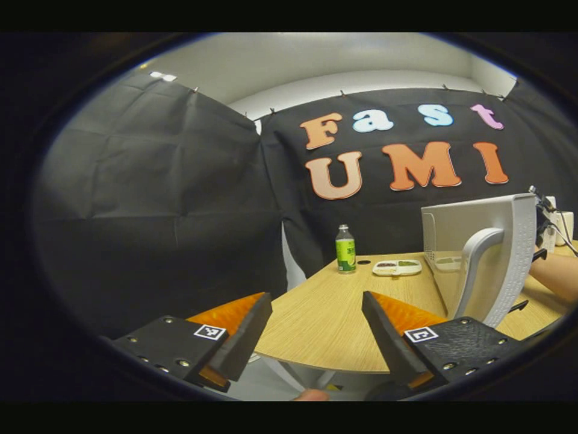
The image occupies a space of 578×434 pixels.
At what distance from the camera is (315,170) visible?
3.692 ft

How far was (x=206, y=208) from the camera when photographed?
81.5 cm

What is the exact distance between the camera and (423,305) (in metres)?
0.285

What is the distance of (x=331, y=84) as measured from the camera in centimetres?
139.0

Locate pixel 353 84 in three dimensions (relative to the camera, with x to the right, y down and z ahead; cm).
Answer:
(52.8, -136.7, 127.0)

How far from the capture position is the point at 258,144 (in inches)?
53.31

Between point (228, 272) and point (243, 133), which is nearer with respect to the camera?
point (228, 272)

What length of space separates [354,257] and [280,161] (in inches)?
37.15

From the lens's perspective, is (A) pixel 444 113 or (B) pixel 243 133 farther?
(B) pixel 243 133

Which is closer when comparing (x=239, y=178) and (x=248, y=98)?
(x=239, y=178)

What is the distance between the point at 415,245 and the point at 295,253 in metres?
0.727

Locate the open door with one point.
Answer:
[487,253]

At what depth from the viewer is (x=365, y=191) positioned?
974 millimetres

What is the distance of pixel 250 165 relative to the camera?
3.860ft

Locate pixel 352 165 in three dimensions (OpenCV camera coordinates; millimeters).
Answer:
(351, -333, 1004)

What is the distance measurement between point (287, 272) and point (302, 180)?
2.272ft

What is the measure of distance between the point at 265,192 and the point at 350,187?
1.723ft

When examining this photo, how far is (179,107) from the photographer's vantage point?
0.789 m
